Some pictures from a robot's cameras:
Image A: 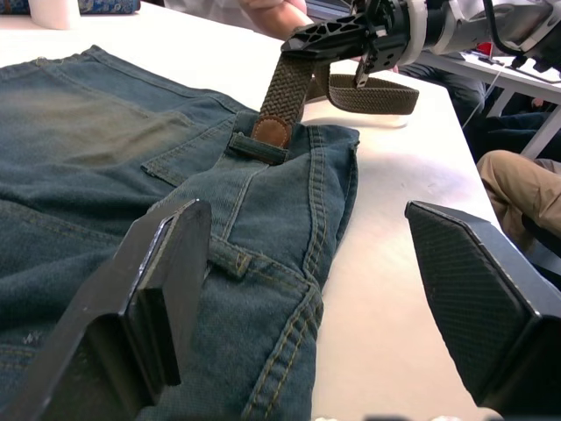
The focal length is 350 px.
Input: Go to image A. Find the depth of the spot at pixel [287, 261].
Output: 18.5 cm
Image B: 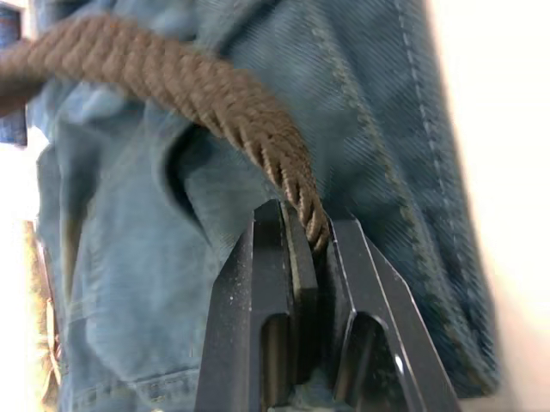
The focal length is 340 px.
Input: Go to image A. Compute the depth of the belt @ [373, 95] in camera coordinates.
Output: 39.0 cm
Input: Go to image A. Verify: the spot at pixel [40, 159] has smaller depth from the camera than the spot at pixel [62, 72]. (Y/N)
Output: Y
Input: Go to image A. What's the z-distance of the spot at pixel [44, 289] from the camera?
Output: 15.7 cm
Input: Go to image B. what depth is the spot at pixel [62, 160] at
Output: 22.2 cm
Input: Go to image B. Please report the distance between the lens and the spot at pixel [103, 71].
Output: 7.6 cm
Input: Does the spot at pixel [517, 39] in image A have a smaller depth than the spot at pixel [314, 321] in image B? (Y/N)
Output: N
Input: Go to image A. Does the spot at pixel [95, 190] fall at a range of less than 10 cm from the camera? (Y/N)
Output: N
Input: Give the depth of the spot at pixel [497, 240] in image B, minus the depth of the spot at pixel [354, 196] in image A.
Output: -20.4 cm
